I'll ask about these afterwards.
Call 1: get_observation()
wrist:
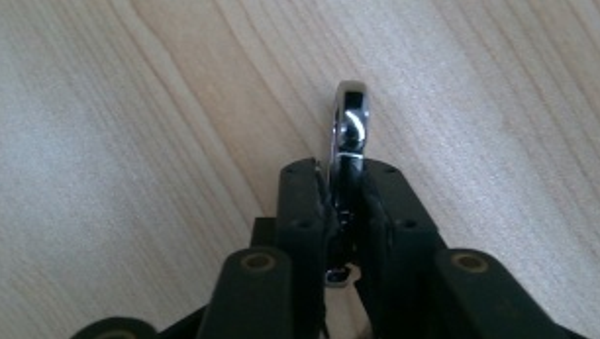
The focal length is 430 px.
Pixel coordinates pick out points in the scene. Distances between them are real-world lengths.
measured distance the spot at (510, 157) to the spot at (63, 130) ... 11.8 cm
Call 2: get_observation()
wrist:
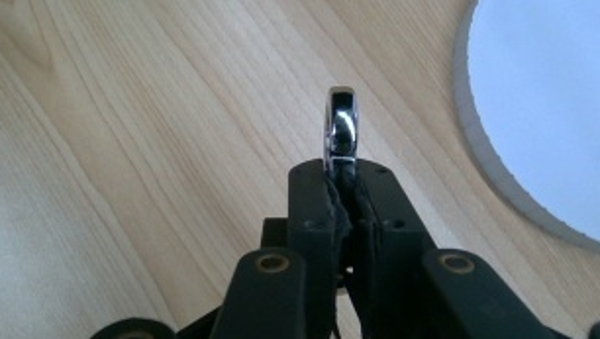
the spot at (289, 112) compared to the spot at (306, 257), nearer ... the spot at (306, 257)
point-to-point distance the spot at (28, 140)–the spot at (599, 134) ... 26.2 cm
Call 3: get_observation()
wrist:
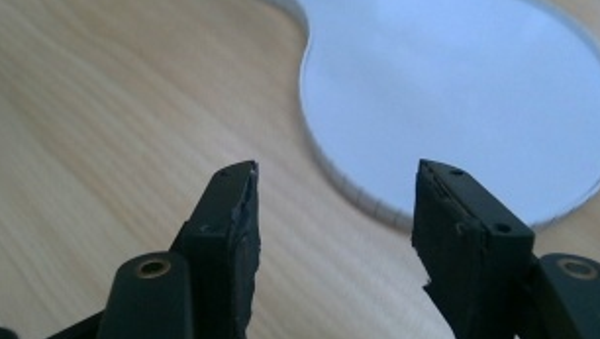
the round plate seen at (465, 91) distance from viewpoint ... 22.7 cm
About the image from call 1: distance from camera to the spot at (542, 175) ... 11.2 cm
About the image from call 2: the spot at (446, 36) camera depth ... 21.7 cm
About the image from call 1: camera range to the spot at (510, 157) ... 11.2 cm
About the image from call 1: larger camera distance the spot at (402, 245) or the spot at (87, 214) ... the spot at (87, 214)
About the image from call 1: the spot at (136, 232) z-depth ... 11.2 cm
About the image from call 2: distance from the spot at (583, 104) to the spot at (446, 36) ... 7.3 cm
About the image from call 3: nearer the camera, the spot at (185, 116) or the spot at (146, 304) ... the spot at (146, 304)
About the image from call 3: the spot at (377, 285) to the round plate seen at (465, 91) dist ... 11.4 cm
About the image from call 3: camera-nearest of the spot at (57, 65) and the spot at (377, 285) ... the spot at (377, 285)
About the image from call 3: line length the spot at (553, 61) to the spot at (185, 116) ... 20.7 cm
